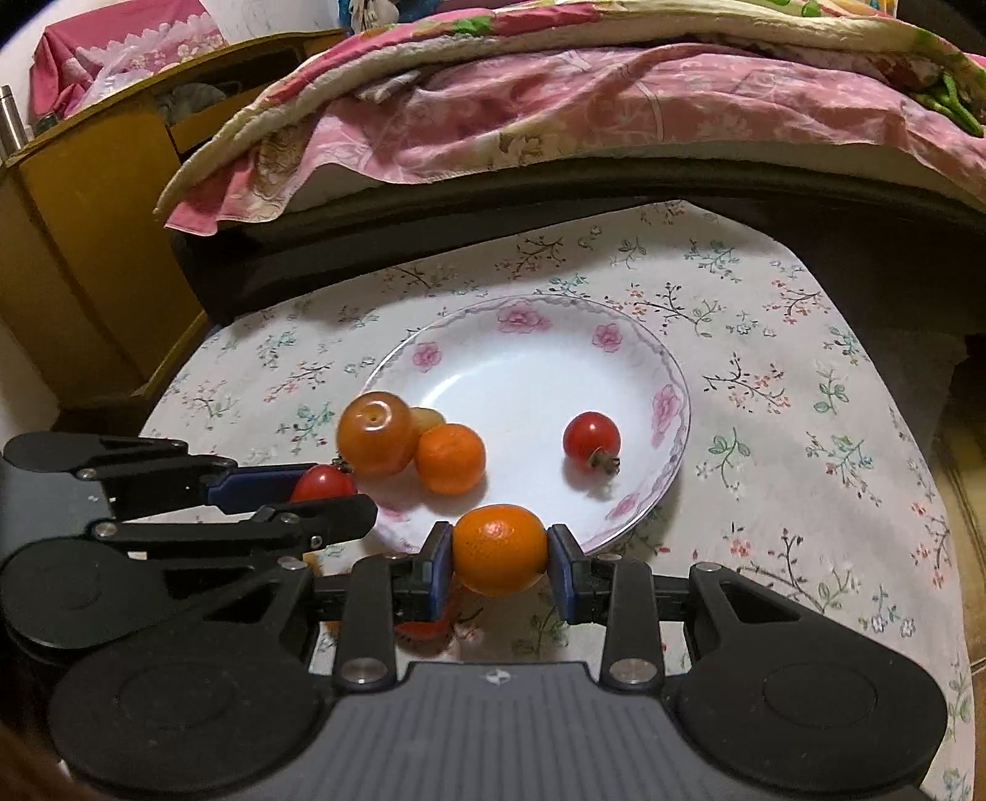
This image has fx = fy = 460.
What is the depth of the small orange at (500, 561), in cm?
14.0
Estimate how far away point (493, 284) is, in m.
0.367
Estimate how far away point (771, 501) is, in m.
0.200
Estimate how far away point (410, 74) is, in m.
0.292
